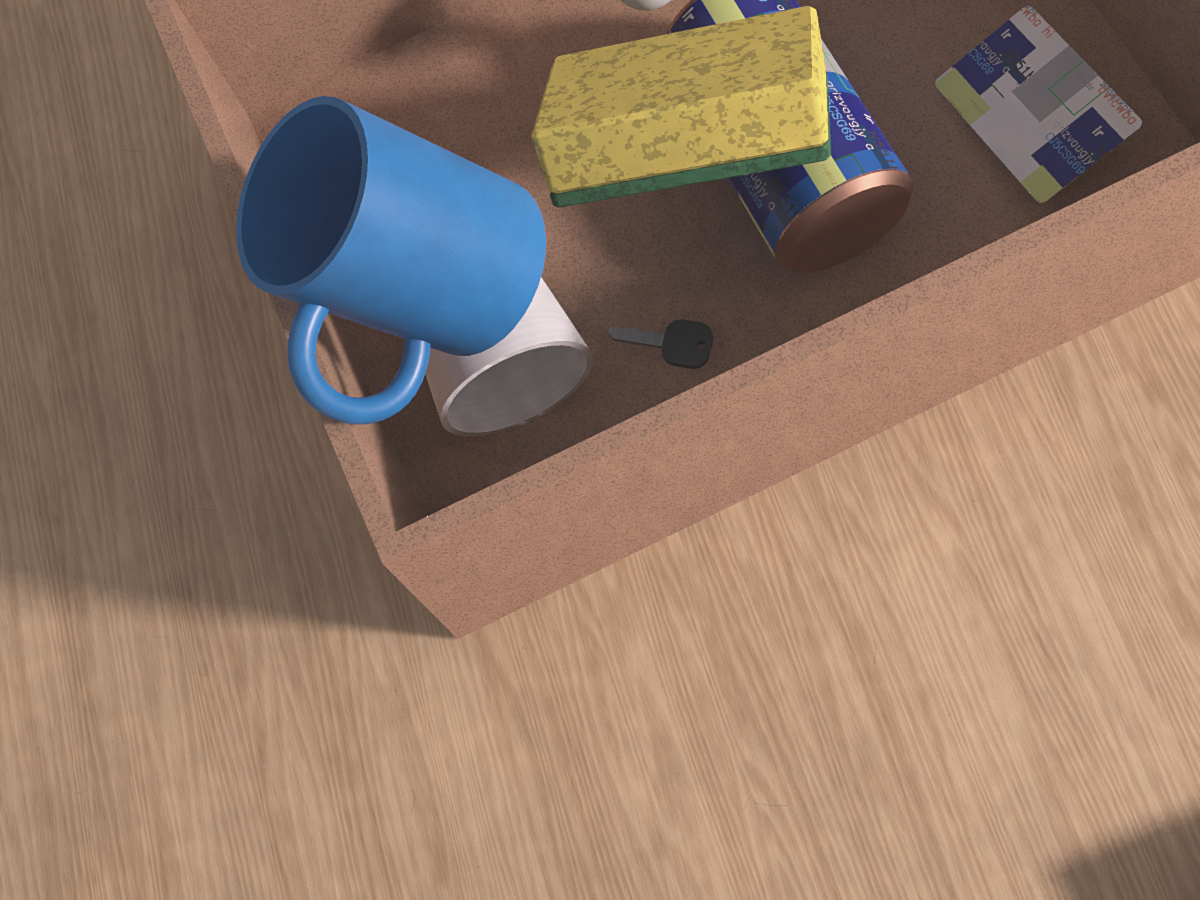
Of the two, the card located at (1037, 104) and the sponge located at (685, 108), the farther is the card.
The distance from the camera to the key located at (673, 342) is 652 millimetres.
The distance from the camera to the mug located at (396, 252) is 499 millimetres.
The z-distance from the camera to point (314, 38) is 702 millimetres.
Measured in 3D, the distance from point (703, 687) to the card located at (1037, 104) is 299 millimetres.
